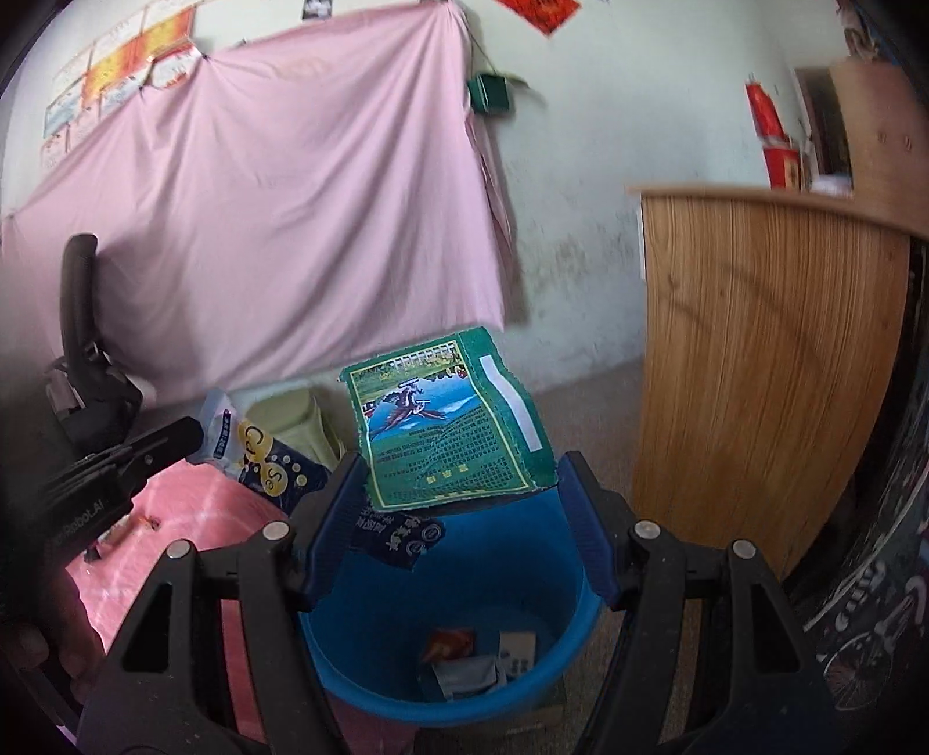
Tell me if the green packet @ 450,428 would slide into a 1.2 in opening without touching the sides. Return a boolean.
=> false
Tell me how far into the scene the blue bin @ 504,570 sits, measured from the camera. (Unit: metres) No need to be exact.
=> 0.39 m
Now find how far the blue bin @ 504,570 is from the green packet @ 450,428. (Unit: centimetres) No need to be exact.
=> 36 cm
